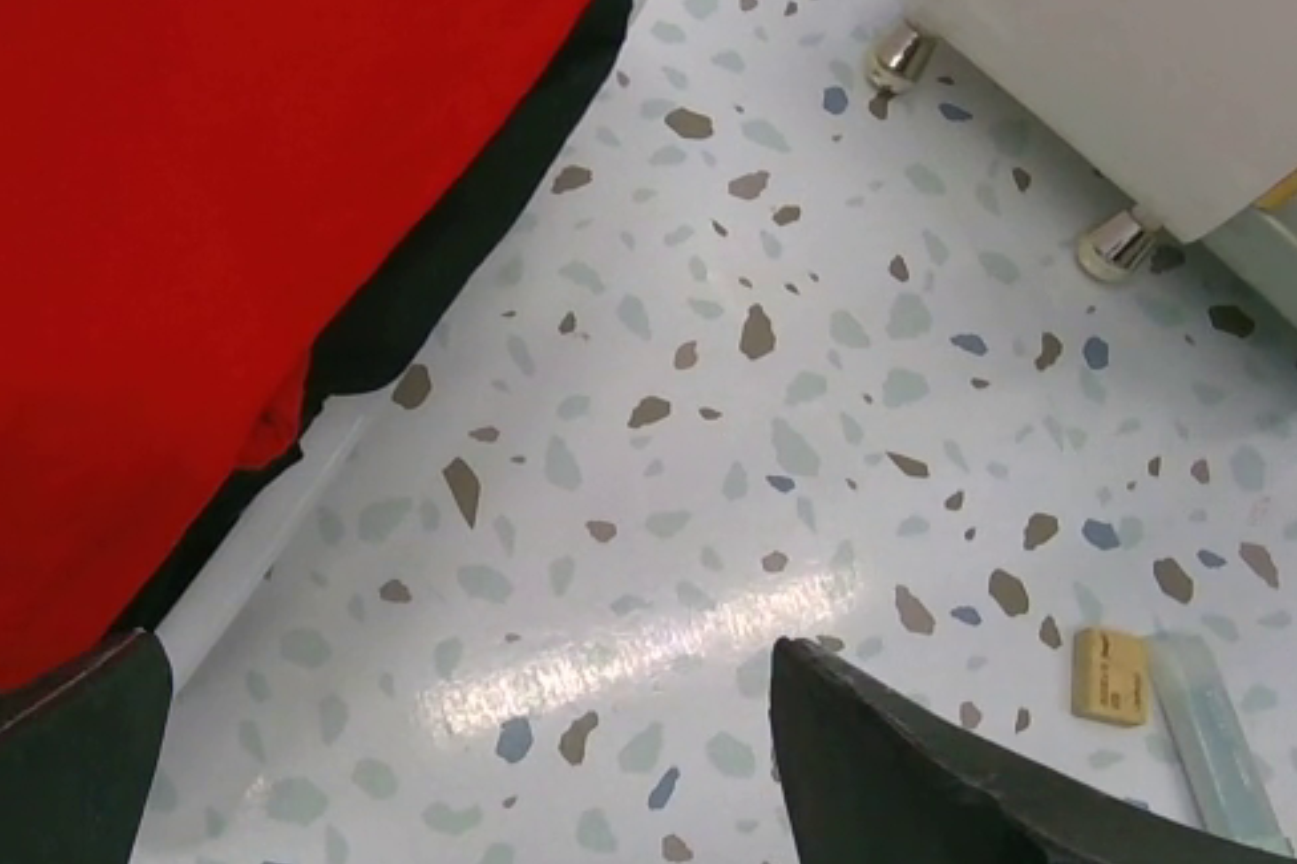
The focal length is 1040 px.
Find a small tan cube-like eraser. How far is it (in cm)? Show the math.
Pixel: (1109, 660)
Edge pixels: (1109, 721), (1114, 631)
Size in the image = sqrt((1114 - 1109)**2 + (721 - 631)**2) = 90 px
Actual size ~ 3.3 cm
Depth = focal length * actual size / size in the image = 1040 * 3.3 / 90 = 38.1 cm
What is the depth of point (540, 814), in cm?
34.6
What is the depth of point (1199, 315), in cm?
44.7
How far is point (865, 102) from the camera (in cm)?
46.3
